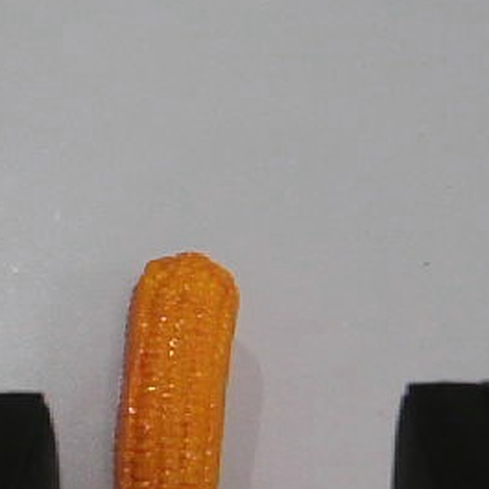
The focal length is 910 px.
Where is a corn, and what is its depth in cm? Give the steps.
Position in the image: (183, 309)
Opposite edges: (119, 419), (221, 431)
Size in pixels = √((221 - 119)² + (431 - 419)²) = 103 px
Physical size ≈ 3.9 cm
Distance from the camera = focal length × physical size / size in pixels = 910 × 3.9 / 103 = 34.5 cm
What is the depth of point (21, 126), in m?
0.491
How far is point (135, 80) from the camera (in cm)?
51.9
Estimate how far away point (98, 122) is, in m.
0.496
